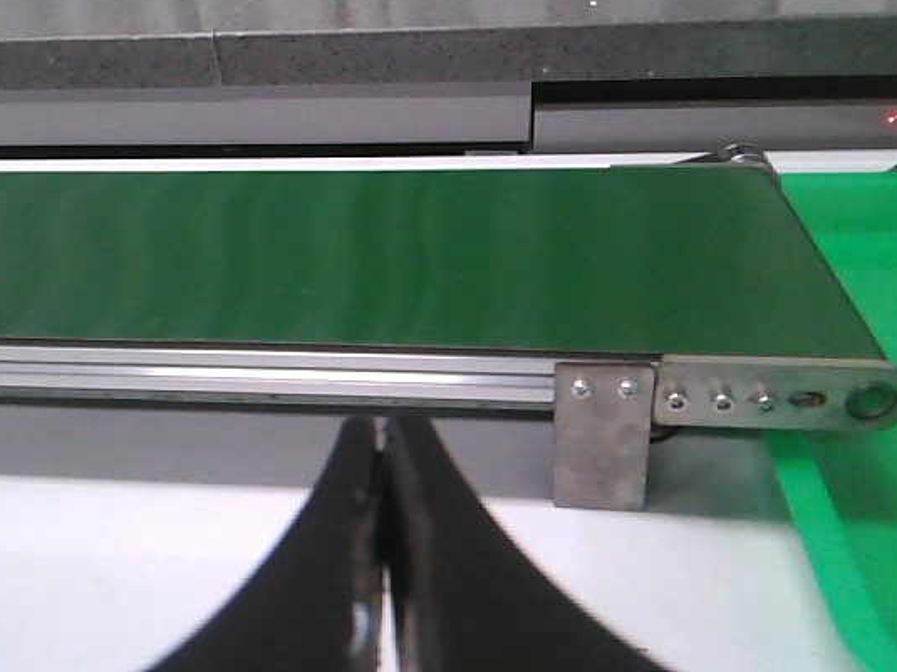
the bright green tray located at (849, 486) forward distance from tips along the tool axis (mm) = 161
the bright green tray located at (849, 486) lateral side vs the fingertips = right
